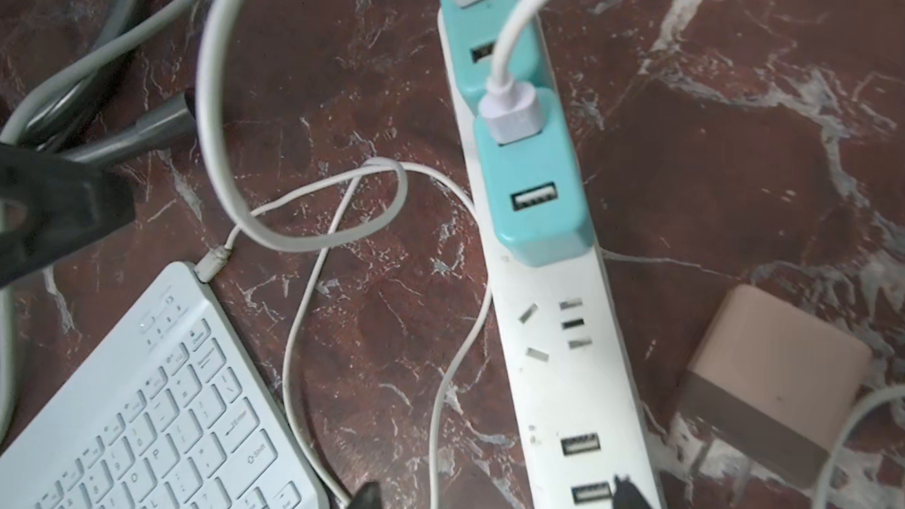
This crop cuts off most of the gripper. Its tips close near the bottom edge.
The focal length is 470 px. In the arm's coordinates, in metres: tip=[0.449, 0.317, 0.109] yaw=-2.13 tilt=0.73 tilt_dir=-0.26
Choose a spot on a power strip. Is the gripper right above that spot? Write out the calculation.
Power strip: pixel (567, 378)
Where the gripper would land: (543, 448)
Gap right in the picture ≈ 0.009 m
Gap up in the picture ≈ 0.021 m
Picture right, in the arm's axes = (cos(yaw), sin(yaw)) = (cos(-2.13), sin(-2.13)) = (-0.531, -0.848)
Picture up, in the arm's axes = (-sin(yaw), cos(yaw)) = (0.848, -0.531)
Move = gap right · picture right + gap up · picture up = 0.009 · (-0.531, -0.848) + 0.021 · (0.848, -0.531) = (0.013, -0.019) m
New position = tip + move = (0.449, 0.317) + (0.013, -0.019) = (0.462, 0.298) m
Length of the move = √(0.013² + (-0.019)²) = 0.023 m
Lined up (within 0.02 m)? 0.023 ≥ 0.02, so no
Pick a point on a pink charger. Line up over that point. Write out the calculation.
Pink charger: pixel (773, 385)
Where the gripper would land: (543, 448)
Gap right in the picture ≈ 0.071 m
Gap up in the picture ≈ 0.021 m
Picture right, in the arm's axes = (cos(yaw), sin(yaw)) = (cos(-2.13), sin(-2.13)) = (-0.531, -0.848)
Picture up, in the arm's axes = (-sin(yaw), cos(yaw)) = (0.848, -0.531)
Move = gap right · picture right + gap up · picture up = 0.071 · (-0.531, -0.848) + 0.021 · (0.848, -0.531) = (-0.020, -0.071) m
New position = tip + move = (0.449, 0.317) + (-0.020, -0.071) = (0.429, 0.246) m
Length of the move = √((-0.020)² + (-0.071)²) = 0.074 m
Lined up to begin with (within 0.02 m)? 0.074 ≥ 0.02, so no
